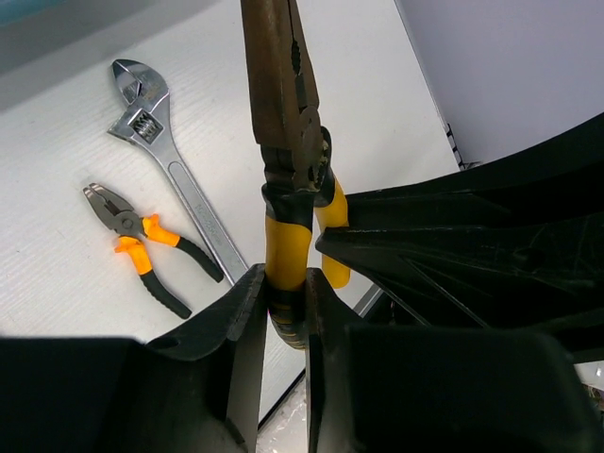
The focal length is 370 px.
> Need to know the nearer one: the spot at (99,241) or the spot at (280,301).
The spot at (280,301)
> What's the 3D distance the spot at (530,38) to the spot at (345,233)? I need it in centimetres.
49.1 cm
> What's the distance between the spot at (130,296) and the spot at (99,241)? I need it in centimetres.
5.4 cm
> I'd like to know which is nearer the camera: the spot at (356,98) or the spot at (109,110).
The spot at (109,110)
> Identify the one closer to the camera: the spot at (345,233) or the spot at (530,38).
The spot at (345,233)
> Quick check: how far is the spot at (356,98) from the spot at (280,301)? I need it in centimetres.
38.8 cm
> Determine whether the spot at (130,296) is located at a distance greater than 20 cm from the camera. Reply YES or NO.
YES
